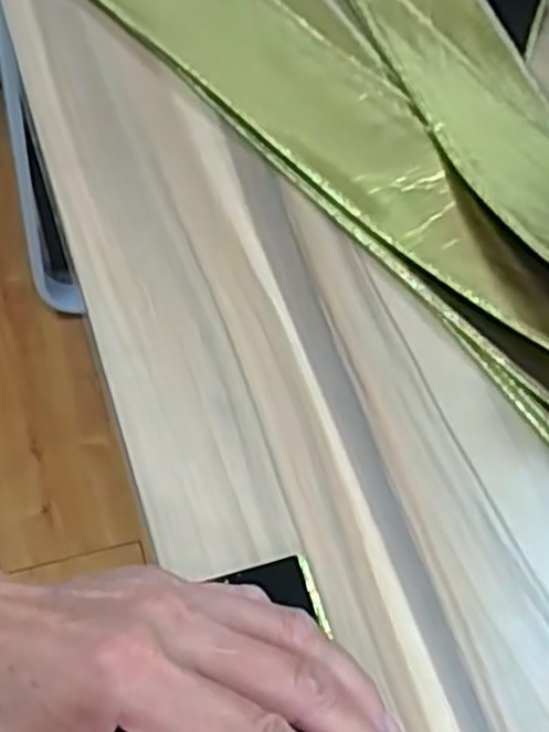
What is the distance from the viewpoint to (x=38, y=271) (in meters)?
1.305

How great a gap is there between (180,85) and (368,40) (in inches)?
3.67

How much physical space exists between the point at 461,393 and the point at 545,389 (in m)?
0.030

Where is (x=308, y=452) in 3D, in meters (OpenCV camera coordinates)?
(0.012, 0.033, 0.306)

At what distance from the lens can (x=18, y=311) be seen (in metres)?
1.363

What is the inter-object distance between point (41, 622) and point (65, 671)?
0.021 m

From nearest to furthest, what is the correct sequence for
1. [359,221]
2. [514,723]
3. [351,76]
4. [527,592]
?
[514,723] → [527,592] → [359,221] → [351,76]

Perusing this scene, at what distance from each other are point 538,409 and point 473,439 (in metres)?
0.026

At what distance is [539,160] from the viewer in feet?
1.288

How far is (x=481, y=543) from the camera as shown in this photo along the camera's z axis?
0.294 meters

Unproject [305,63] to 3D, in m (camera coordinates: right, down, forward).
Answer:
(0.013, -0.135, 0.443)

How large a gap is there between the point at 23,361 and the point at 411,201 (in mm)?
1069

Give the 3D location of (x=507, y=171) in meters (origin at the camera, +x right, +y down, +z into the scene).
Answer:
(0.096, -0.075, 0.384)

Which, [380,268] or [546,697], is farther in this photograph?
[380,268]

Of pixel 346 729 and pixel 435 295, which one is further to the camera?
pixel 435 295

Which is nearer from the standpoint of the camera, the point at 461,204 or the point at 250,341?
the point at 250,341

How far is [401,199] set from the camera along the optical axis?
1.254ft

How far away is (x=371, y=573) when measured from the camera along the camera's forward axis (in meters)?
0.277

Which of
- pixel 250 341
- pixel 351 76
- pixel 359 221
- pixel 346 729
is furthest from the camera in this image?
pixel 351 76

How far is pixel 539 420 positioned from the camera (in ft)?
1.050

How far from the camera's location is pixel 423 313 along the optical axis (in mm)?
351

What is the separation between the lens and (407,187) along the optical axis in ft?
1.269

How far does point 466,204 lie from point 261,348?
0.110 metres
